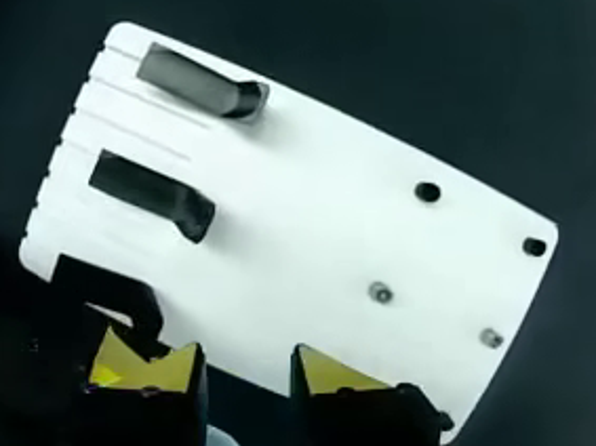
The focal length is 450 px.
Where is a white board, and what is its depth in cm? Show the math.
Location: (321, 226)
Endpoints: (225, 369), (344, 116)
Apparent size = sqrt((344 - 225)^2 + (369 - 116)^2) = 280 px
Actual size ≈ 15.7 cm
Depth = focal length * actual size / apparent size = 450 * 15.7 / 280 = 25.2 cm
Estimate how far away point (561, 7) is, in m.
0.233
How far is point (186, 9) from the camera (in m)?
0.247
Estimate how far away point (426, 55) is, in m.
0.239
